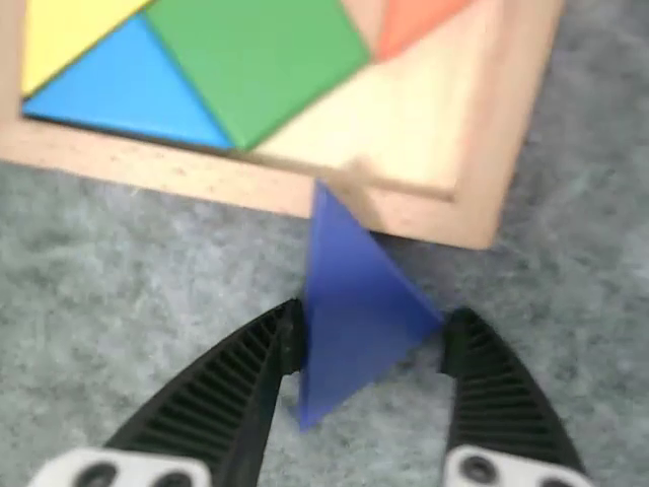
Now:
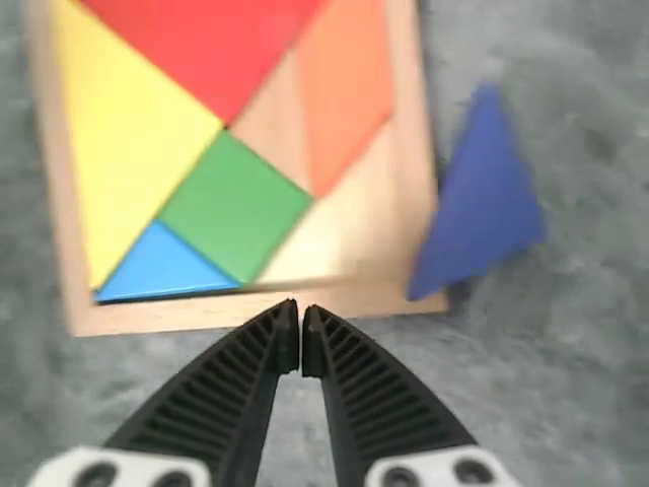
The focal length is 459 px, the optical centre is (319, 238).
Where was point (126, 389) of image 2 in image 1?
[64, 243]
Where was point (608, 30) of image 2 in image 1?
out of view
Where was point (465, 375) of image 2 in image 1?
[505, 296]
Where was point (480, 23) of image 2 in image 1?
out of view
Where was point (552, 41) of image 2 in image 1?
out of view
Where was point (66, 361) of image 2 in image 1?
out of view
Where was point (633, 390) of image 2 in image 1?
out of view
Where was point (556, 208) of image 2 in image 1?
out of view
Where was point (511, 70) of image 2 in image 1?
out of view
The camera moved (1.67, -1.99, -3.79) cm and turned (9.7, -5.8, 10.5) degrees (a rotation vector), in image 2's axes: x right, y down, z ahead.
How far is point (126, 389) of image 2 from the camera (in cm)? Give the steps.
Same point in image 1: (64, 243)
Lens distortion: small
With the camera's turn undone = (64, 243) rotated by (-9.7, 5.8, -10.5) degrees = (128, 361)
Disparity in y = 361 - 389 = -28 px
Pixels from centre = 361 - 238 = 123 px
Depth = (focal length * move down - pixels from centre * move ahead) / disparity = (459 * (-1.99) - 123 * (-3.79)) / (-28) = (-913.41 - (-466.17)) / (-28) = -447.24 / (-28) = 16.0 cm
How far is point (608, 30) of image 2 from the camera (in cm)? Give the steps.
Same point in image 1: out of view, so can't triangulate
Estimated depth ≈ 13.8 cm
